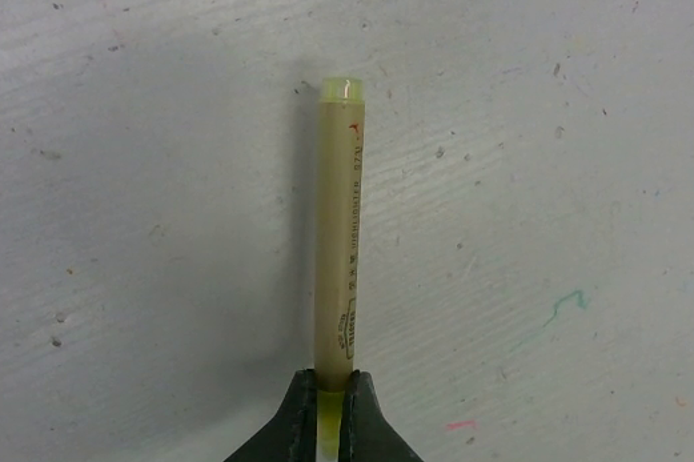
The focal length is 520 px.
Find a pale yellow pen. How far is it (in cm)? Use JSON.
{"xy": [343, 107], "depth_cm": 11.8}
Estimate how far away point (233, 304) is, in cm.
15.0
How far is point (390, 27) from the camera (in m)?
0.136
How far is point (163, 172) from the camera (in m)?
0.131
